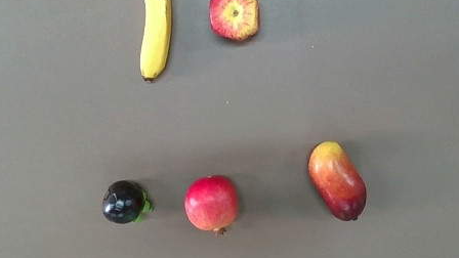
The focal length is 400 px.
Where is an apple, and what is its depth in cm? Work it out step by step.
Pixel: (234, 6)
Endpoints: (209, 14), (258, 14)
Apparent span = 258 - 209 = 49 px
Real span: about 6.6 cm
Depth = focal length * real span / apparent span = 400 * 6.6 / 49 = 53.9 cm
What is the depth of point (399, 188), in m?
0.612
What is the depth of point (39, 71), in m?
0.592
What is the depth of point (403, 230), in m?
0.626
